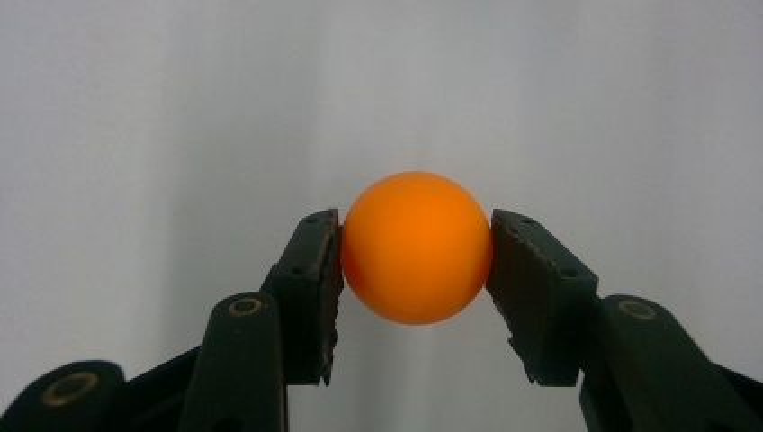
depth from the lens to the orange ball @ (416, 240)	8 cm
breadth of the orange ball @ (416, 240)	3 cm
